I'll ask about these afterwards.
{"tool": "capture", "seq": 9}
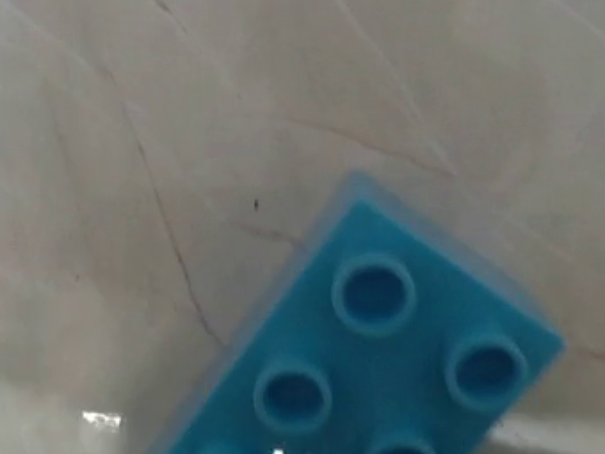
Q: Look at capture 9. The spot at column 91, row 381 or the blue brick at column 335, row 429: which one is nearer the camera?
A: The blue brick at column 335, row 429.
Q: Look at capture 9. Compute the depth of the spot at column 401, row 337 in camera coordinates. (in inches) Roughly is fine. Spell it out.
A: Three inches.
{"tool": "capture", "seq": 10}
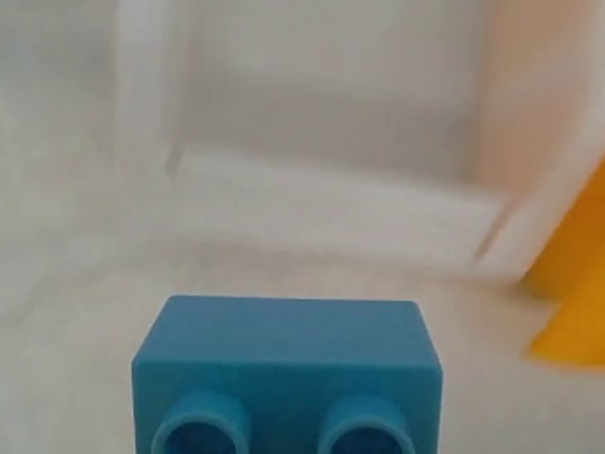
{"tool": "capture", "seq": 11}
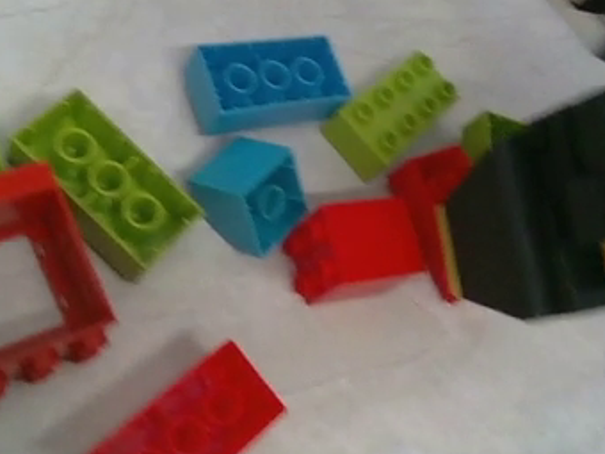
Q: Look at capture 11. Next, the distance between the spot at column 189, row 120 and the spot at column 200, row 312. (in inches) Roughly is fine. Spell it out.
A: Three inches.
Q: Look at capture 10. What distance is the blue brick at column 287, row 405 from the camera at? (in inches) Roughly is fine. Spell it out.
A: Three inches.
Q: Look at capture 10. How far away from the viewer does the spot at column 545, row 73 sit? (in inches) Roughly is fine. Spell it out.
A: Eight inches.
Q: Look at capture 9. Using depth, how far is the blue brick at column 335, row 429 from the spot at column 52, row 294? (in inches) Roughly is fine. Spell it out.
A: Two inches.
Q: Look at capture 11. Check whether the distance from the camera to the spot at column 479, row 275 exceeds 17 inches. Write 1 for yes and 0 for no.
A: 0
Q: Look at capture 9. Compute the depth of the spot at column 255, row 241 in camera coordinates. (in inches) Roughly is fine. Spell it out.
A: Four inches.
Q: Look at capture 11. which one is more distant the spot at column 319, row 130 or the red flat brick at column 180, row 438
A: The spot at column 319, row 130.
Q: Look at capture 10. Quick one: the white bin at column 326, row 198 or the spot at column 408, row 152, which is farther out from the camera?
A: The spot at column 408, row 152.
